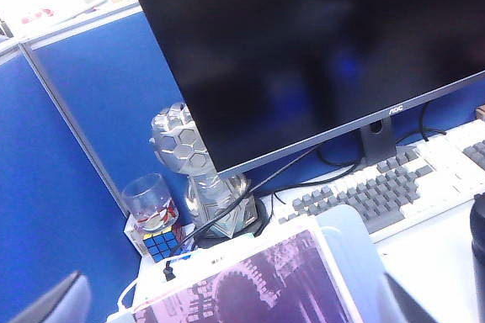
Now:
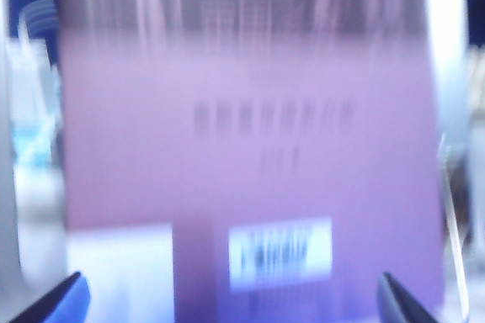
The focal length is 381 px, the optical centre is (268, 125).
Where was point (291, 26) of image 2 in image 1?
out of view
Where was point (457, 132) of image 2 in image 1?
out of view
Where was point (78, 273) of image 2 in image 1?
on the gripper
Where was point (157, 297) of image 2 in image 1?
out of view
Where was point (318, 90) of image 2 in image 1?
out of view
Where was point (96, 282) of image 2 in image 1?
out of view
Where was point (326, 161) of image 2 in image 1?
out of view
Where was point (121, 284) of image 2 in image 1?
out of view
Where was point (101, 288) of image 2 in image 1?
out of view
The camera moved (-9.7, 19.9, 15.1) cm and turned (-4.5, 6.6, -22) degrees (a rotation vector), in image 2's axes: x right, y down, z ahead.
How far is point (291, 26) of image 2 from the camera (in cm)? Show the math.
Same point in image 1: out of view, so can't triangulate
Depth by eye ≈ 14.6 cm
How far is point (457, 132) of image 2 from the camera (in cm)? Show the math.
Same point in image 1: out of view, so can't triangulate
Depth by eye ≈ 22.1 cm
